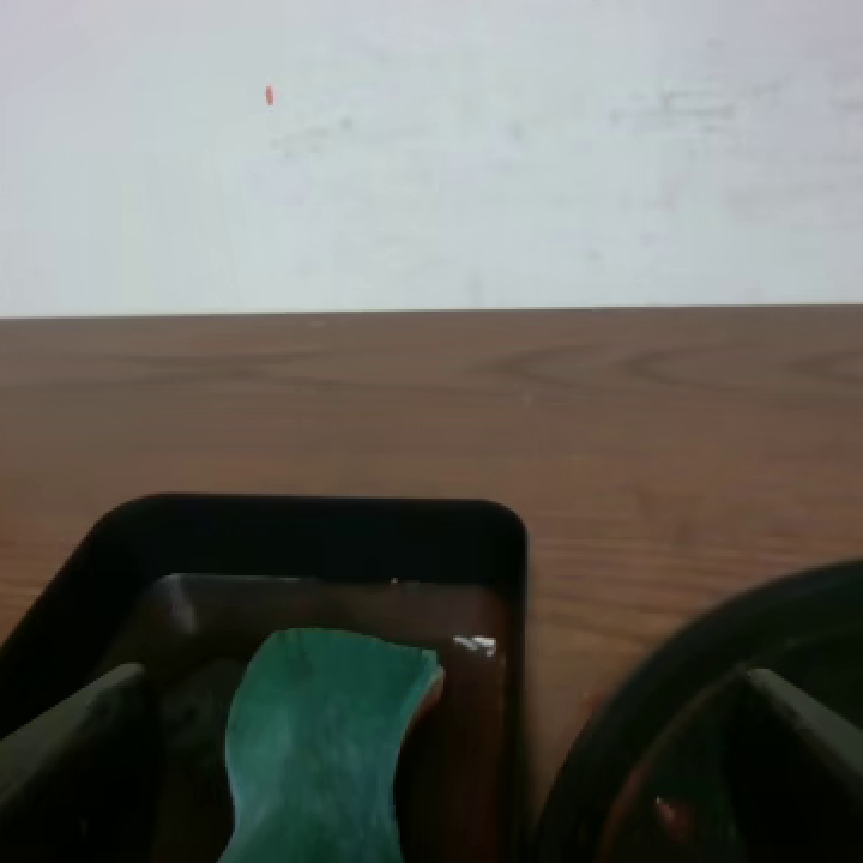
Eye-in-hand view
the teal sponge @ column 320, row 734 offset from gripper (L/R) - Left: 4 cm.
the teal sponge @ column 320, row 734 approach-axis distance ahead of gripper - 11 cm.
